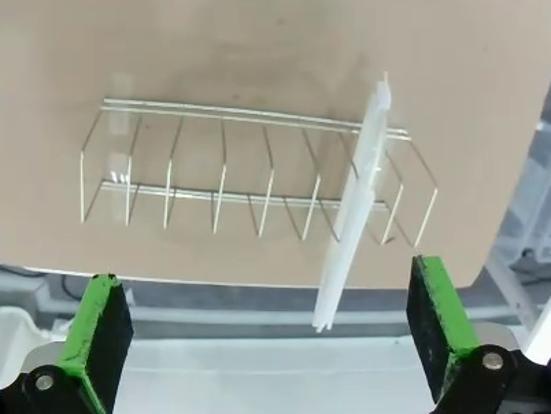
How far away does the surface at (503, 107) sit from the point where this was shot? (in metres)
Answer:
0.486
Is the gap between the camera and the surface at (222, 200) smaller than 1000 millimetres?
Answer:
yes
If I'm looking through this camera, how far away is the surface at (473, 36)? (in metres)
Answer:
0.442
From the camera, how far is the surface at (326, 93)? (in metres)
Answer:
0.459
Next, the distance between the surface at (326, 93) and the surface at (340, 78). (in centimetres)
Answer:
1.9
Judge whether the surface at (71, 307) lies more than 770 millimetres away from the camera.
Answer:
yes
